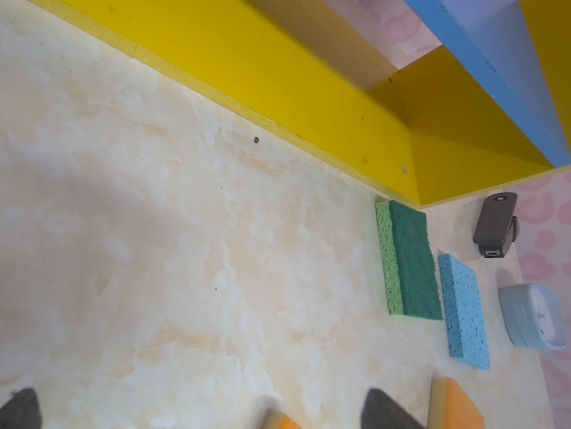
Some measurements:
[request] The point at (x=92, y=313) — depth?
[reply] The camera sees the point at (x=92, y=313) at a depth of 160 mm.
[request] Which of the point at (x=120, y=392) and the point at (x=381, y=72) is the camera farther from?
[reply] Of the two, the point at (x=120, y=392) and the point at (x=381, y=72), the farther is the point at (x=381, y=72).
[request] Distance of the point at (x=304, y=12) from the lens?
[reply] The point at (x=304, y=12) lies at roughly 391 mm from the camera.
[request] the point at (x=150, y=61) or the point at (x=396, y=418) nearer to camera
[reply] Of the point at (x=150, y=61) and the point at (x=396, y=418), the shallower in depth is the point at (x=396, y=418).
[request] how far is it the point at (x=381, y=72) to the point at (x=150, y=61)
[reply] As the crow flies, the point at (x=381, y=72) to the point at (x=150, y=61) is 356 mm.
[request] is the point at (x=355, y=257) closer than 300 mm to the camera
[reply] no
